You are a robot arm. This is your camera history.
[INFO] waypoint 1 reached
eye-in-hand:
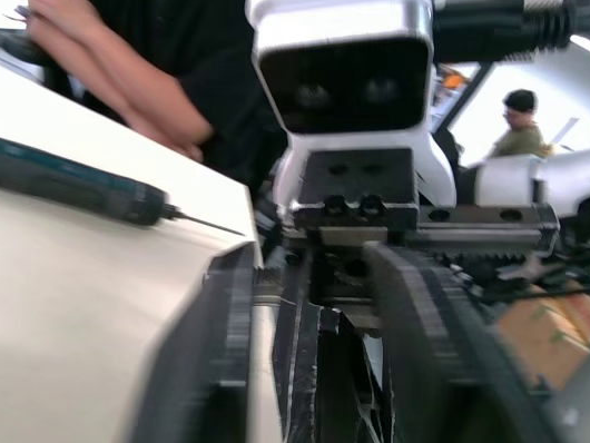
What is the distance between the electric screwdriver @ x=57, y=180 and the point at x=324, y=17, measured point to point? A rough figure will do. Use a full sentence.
The vector from the electric screwdriver @ x=57, y=180 to the point at x=324, y=17 has a length of 34 centimetres.
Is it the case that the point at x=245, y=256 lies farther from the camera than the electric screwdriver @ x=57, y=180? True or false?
False
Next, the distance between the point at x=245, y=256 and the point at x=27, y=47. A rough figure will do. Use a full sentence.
The straight-line distance between the point at x=245, y=256 and the point at x=27, y=47 is 96 centimetres.
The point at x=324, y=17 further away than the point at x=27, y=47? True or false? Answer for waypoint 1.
False
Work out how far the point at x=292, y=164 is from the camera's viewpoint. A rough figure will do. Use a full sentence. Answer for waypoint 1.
The distance between the camera and the point at x=292, y=164 comes out to 15 centimetres.
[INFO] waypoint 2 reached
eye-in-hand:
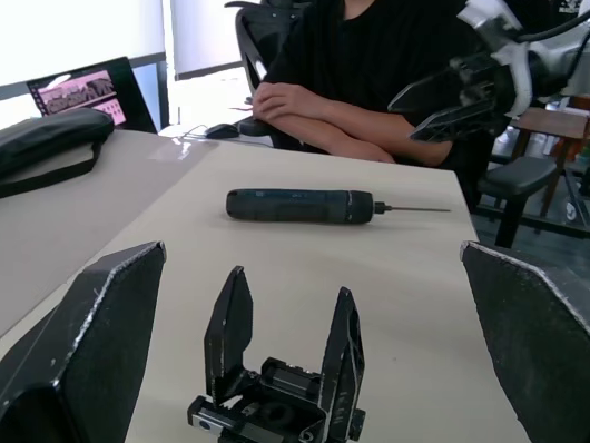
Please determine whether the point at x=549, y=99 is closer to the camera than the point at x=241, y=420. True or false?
False
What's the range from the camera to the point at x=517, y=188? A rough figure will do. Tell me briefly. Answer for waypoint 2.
The depth of the point at x=517, y=188 is 83 centimetres.
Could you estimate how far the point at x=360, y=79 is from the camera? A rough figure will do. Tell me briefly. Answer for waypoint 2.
The point at x=360, y=79 sits 98 centimetres from the camera.
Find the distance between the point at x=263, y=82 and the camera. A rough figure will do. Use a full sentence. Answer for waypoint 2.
Seen from the camera, the point at x=263, y=82 lies at a depth of 106 centimetres.
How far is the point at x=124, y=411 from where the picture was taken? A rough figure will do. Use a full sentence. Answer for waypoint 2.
From the lens, the point at x=124, y=411 is about 8 centimetres away.
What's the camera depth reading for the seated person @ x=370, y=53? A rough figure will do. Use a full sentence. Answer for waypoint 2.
The camera sees the seated person @ x=370, y=53 at a depth of 95 centimetres.
